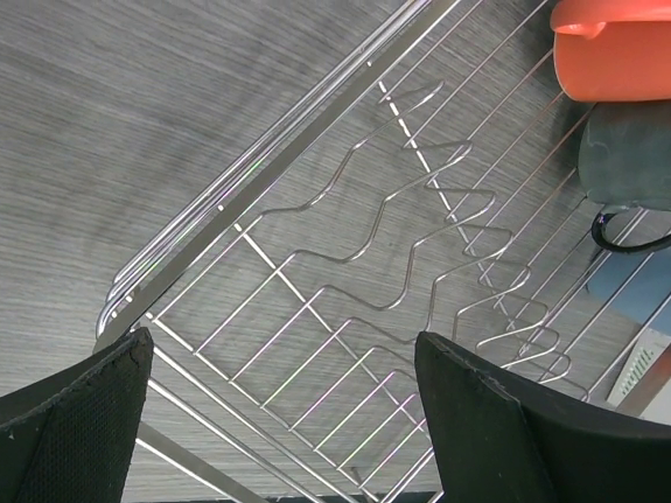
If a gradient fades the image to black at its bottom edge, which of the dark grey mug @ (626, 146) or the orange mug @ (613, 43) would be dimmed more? The dark grey mug.
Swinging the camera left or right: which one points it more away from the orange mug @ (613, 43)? Left.
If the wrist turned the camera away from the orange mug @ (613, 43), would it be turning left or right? Left.
